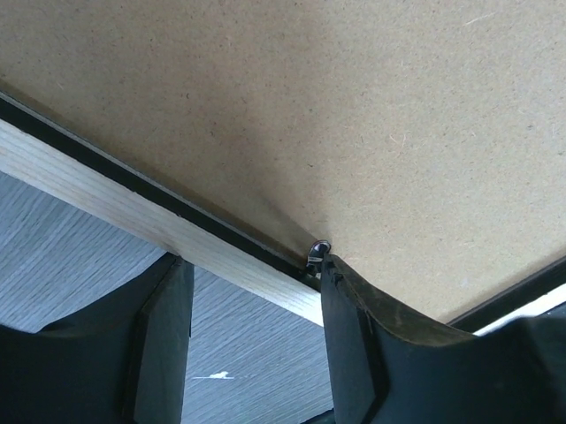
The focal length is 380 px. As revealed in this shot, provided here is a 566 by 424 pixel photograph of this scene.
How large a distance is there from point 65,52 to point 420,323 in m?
0.107

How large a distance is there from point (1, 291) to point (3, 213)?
44 mm

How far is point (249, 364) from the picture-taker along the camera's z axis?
0.216 meters

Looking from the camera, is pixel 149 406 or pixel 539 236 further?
pixel 539 236

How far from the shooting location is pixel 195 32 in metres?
0.094

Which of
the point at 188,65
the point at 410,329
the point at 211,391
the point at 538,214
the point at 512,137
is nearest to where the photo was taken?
the point at 410,329

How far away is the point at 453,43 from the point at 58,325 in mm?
116

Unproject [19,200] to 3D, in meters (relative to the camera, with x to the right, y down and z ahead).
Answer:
(-0.090, -0.004, 0.126)

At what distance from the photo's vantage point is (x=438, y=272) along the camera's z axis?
6.59 inches

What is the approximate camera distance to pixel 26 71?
97 millimetres

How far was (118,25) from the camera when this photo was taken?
9.3 centimetres

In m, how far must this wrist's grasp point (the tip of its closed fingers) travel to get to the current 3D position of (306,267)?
0.019

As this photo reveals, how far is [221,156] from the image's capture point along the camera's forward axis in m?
0.118

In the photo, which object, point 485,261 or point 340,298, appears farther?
point 485,261

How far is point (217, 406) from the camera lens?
9.65 inches

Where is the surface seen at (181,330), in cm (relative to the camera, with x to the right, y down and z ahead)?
(-3.1, 3.6, 11.5)

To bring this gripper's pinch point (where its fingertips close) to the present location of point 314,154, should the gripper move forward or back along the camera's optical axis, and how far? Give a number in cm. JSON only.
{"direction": "back", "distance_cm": 2.8}

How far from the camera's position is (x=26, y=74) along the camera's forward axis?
98mm

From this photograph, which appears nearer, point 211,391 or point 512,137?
point 512,137

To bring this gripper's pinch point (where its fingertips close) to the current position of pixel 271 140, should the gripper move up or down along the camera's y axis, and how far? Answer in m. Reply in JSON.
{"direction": "up", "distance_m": 0.040}

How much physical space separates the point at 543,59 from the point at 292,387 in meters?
0.214

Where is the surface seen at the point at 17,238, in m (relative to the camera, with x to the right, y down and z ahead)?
(-0.098, 0.010, 0.136)

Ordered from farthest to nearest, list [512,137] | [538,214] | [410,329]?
[538,214] > [512,137] > [410,329]

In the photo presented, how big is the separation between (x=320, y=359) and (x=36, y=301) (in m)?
0.151

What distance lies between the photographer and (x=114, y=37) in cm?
9.4

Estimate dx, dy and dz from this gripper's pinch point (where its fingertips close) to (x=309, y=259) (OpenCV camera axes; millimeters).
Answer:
(19, 0, 3)

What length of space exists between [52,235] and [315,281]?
0.333ft
